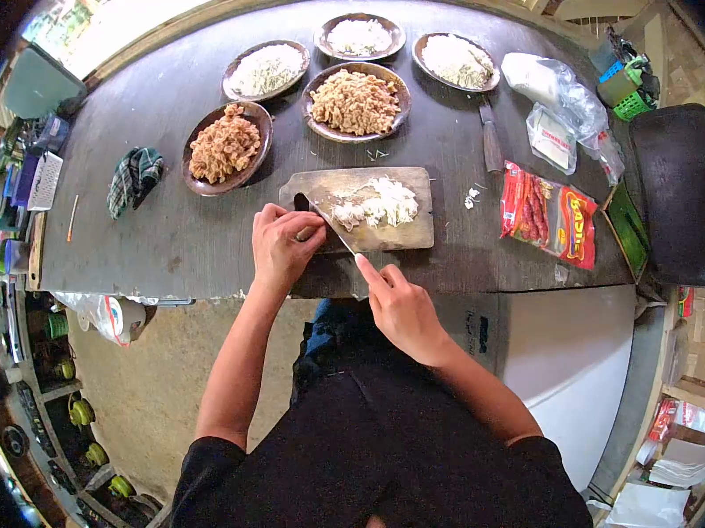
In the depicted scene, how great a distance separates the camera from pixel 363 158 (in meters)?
0.428

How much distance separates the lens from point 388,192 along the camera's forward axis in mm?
397

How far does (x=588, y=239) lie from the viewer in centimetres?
39.9

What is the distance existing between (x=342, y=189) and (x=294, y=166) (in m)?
0.100

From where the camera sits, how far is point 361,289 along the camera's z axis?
420 millimetres

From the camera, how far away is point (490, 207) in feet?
1.383

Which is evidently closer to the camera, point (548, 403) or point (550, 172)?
point (550, 172)

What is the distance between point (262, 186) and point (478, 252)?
38.1 centimetres

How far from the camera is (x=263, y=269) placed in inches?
13.66

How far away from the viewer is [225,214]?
0.428m

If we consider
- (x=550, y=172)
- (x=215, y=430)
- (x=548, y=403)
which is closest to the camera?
(x=215, y=430)

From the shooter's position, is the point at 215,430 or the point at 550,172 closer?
the point at 215,430

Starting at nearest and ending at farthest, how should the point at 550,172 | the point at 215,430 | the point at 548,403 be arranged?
the point at 215,430 < the point at 550,172 < the point at 548,403

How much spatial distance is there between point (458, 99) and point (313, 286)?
0.446 m

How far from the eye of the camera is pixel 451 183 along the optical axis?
1.395 ft

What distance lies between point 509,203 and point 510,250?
82mm

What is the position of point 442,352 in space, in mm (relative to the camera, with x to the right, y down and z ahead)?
(114, 112, 319)

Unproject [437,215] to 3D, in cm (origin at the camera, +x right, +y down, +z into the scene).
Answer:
(13.9, -8.0, 42.7)

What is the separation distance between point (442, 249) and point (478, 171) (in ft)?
0.529

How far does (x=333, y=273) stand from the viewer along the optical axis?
1.378 feet

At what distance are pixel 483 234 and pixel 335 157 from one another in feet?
0.919

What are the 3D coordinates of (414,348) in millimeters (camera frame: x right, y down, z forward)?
(77, 106, 323)
